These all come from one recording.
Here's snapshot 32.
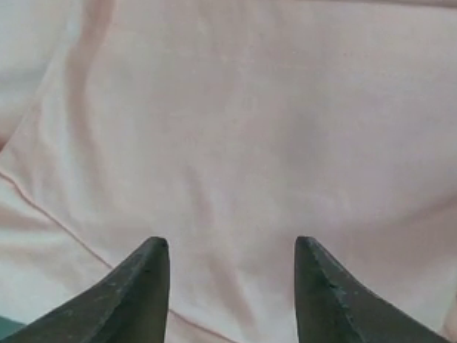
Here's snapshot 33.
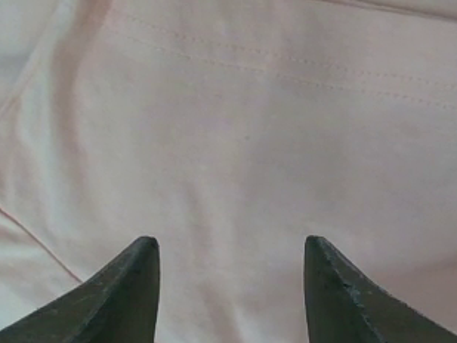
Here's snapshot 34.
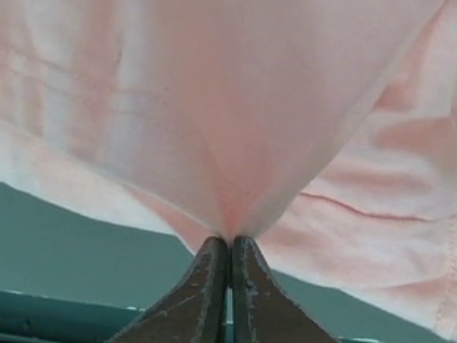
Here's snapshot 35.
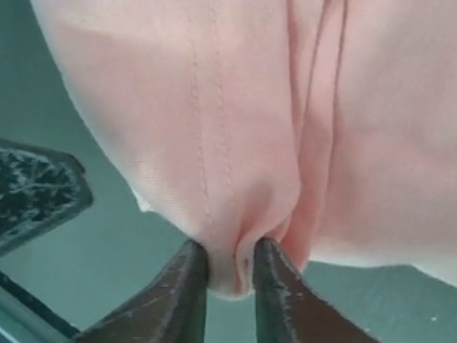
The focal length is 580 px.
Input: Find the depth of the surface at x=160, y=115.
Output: 14.8 centimetres
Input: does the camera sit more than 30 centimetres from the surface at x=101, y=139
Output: no
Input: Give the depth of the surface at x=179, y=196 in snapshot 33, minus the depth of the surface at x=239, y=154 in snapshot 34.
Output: 3.1 centimetres
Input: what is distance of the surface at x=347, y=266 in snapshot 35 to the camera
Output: 18.0 centimetres
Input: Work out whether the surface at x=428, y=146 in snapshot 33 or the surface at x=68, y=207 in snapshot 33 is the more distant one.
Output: the surface at x=68, y=207 in snapshot 33
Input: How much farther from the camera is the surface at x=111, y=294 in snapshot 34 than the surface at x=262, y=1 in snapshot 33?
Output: 7.3 centimetres
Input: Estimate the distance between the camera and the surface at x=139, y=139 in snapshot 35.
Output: 15.1 centimetres
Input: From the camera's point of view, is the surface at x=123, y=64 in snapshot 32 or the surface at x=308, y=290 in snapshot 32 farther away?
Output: the surface at x=123, y=64 in snapshot 32
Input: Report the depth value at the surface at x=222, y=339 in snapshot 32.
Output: 25.2 centimetres
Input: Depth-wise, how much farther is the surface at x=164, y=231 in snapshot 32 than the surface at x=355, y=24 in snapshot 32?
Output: 3.6 centimetres
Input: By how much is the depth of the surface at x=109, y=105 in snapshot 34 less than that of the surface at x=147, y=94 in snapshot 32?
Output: 4.9 centimetres
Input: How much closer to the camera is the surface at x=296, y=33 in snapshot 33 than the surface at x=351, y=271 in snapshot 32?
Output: 4.0 centimetres
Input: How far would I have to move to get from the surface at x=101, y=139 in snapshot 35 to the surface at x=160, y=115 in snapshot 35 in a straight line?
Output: 2.1 centimetres
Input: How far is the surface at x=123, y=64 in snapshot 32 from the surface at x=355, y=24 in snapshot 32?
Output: 9.5 centimetres
